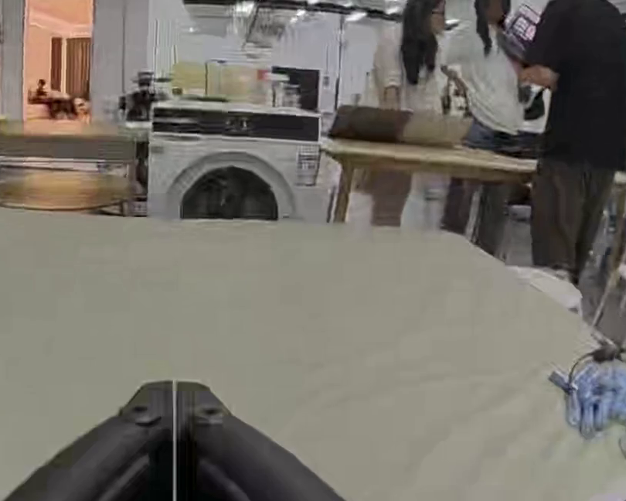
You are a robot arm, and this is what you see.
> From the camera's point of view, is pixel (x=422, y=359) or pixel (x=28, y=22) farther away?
pixel (x=28, y=22)
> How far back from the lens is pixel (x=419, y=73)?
207 centimeters
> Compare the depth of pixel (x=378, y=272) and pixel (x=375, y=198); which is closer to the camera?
pixel (x=378, y=272)
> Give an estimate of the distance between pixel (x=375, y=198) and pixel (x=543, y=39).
118 centimeters
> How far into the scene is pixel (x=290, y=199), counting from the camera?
153 centimeters
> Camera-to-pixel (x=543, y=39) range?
139 centimeters
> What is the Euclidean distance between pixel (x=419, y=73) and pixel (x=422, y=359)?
181 centimeters
